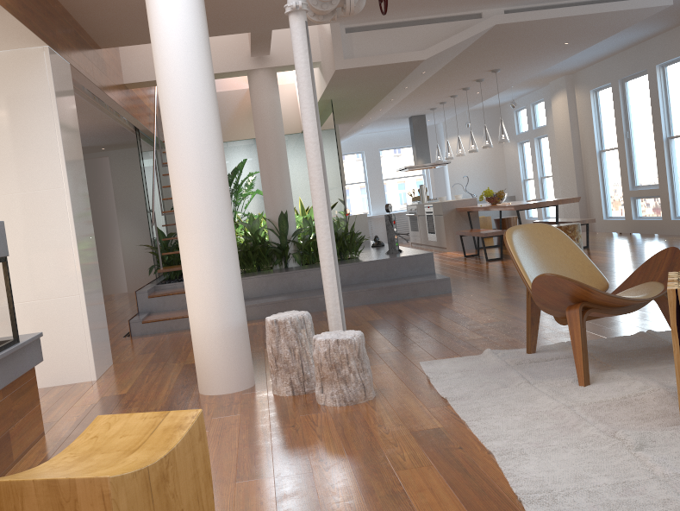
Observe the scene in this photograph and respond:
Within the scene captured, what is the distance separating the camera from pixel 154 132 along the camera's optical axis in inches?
387

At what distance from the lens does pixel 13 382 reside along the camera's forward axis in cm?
350

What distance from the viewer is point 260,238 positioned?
8.49 meters

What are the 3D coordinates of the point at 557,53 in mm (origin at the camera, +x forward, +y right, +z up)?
(9723, 2734, 2537)

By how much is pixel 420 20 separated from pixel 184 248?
433 centimetres

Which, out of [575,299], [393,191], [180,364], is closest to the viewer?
[575,299]

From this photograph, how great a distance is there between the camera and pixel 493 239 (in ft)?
47.3

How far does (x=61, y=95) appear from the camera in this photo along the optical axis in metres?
5.23

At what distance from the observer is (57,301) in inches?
202

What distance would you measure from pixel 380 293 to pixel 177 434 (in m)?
5.37

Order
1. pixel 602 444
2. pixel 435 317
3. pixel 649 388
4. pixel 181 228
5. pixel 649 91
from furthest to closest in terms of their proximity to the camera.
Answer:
pixel 649 91, pixel 435 317, pixel 181 228, pixel 649 388, pixel 602 444

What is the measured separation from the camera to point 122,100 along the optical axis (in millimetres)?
7951

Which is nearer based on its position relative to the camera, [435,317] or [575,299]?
[575,299]

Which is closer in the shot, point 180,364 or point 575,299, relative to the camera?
point 575,299

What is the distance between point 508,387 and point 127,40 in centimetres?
493

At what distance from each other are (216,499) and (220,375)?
1.64 m

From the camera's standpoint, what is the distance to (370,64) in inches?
290

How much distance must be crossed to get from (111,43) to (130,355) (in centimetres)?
289

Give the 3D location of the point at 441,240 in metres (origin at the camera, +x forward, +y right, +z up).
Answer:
(12.99, 1.72, 0.26)

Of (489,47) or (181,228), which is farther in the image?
(489,47)

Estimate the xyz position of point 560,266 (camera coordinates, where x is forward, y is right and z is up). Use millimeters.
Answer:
(4195, 1197, -58)

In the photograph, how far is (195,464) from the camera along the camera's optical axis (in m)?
2.12

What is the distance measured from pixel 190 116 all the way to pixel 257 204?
8.58 m
